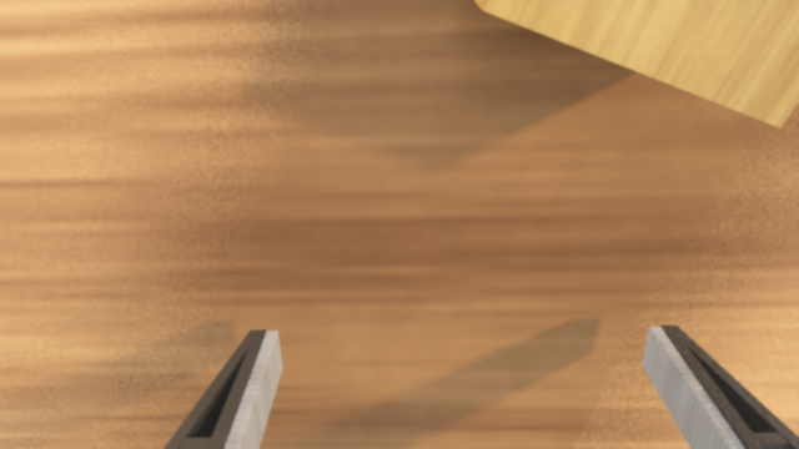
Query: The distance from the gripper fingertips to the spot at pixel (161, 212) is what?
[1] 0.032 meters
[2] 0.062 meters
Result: 2
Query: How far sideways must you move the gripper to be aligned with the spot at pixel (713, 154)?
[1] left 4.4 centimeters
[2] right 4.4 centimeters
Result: 2
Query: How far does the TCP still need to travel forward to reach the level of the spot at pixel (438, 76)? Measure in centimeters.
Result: 1.0 centimeters
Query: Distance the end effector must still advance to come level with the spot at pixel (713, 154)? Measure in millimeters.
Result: 9 millimeters
